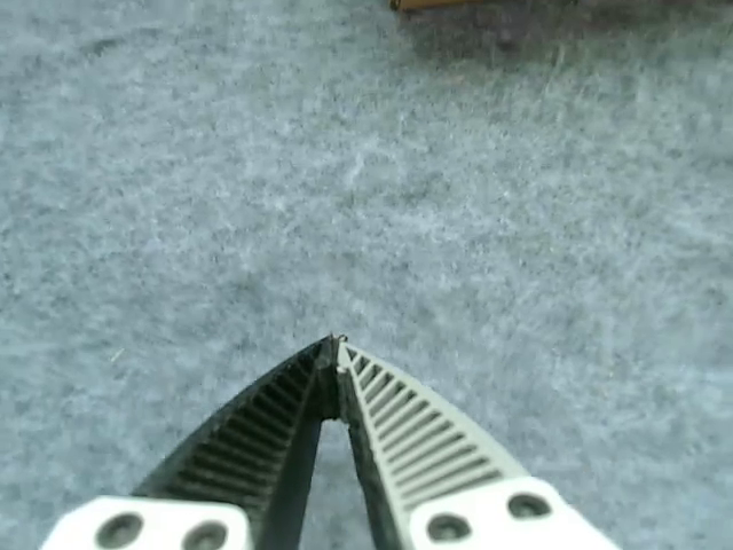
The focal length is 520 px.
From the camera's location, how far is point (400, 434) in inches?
3.66

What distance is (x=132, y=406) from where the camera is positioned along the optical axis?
0.465 ft

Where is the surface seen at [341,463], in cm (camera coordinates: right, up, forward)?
(-0.7, -5.1, 13.9)

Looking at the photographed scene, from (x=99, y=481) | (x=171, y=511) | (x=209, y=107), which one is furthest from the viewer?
(x=209, y=107)

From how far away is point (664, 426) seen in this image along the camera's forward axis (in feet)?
0.47

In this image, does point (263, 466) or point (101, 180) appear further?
point (101, 180)

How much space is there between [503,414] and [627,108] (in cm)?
10.2

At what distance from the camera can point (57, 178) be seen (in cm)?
15.5

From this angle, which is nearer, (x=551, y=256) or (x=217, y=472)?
(x=217, y=472)

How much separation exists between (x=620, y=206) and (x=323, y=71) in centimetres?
10.0

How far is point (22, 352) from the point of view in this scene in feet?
0.47

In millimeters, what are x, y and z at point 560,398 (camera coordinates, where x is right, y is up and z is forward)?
(54, -34, 143)

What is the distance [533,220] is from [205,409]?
108 millimetres

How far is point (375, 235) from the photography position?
152 mm

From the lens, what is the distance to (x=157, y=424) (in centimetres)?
14.1

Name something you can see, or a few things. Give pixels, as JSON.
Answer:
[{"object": "box", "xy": [431, 4]}]

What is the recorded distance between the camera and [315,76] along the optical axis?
0.16 meters

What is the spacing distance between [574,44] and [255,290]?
0.13 m
